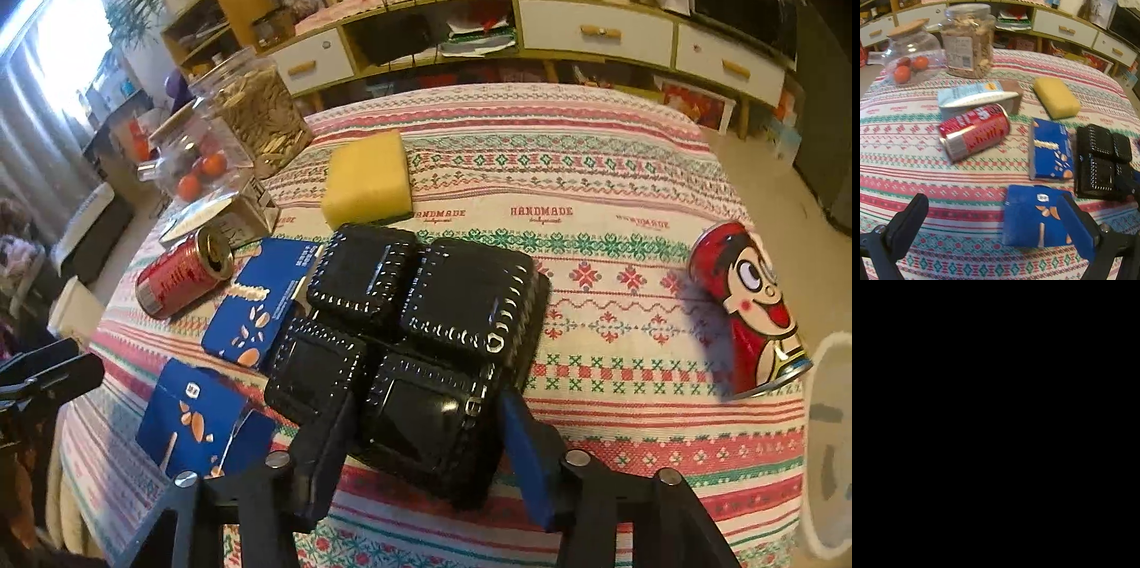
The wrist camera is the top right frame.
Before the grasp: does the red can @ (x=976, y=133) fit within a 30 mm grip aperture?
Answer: Nope.
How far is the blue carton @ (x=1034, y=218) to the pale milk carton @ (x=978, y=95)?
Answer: 166 mm.
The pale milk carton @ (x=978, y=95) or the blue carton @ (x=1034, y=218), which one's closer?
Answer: The blue carton.
